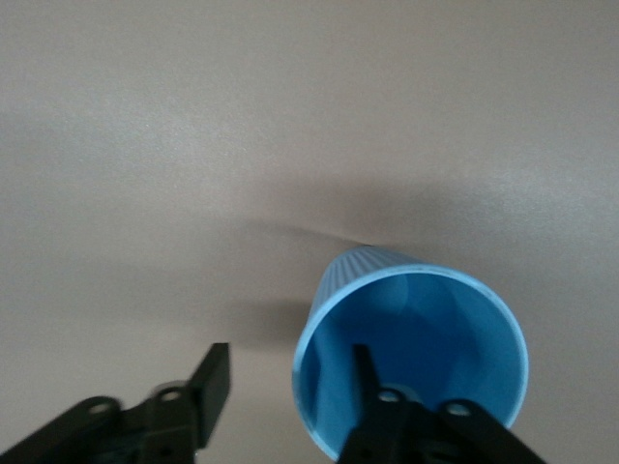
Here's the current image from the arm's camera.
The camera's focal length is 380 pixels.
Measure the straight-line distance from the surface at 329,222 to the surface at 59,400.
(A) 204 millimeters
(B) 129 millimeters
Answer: (A) 204 millimeters
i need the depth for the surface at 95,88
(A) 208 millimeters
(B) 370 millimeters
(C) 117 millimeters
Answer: (A) 208 millimeters
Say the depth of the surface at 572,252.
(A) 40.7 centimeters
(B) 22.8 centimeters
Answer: (B) 22.8 centimeters
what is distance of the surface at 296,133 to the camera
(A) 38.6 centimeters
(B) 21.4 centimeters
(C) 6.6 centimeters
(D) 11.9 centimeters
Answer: (B) 21.4 centimeters
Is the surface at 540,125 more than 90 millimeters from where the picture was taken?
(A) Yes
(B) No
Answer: (A) Yes
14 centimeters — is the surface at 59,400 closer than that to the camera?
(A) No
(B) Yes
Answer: (A) No
